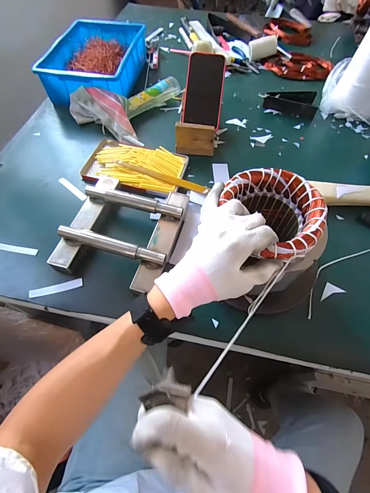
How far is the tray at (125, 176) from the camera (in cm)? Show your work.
Edge pixels: (88, 159), (184, 174)
Physical span ≈ 20.3 cm
Span in the image = √((184 − 88)² + (174 − 159)²) = 97 px
Focal length ≈ 250 px
Distance from the camera = focal length × physical span ÷ span in the image = 250 × 20.3 ÷ 97 = 52.3 cm
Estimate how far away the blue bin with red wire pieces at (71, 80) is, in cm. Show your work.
Edge pixels: (33, 65), (144, 64)
Physical span ≈ 29.5 cm
Span in the image = √((144 − 33)² + (65 − 64)²) = 111 px
Distance from the camera = focal length × physical span ÷ span in the image = 250 × 29.5 ÷ 111 = 66.4 cm
